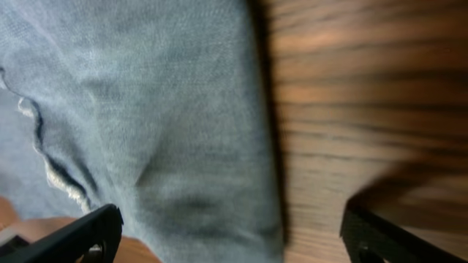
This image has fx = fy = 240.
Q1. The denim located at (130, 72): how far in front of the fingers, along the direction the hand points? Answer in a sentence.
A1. The forward distance from the fingertips along the approach axis to the denim located at (130, 72) is 3.5 cm.

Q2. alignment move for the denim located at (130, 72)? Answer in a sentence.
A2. Depth aside, aligning with the denim located at (130, 72) needs a move of 4.6 cm left and 5.1 cm up.

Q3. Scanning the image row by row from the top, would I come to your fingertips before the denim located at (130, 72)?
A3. No.

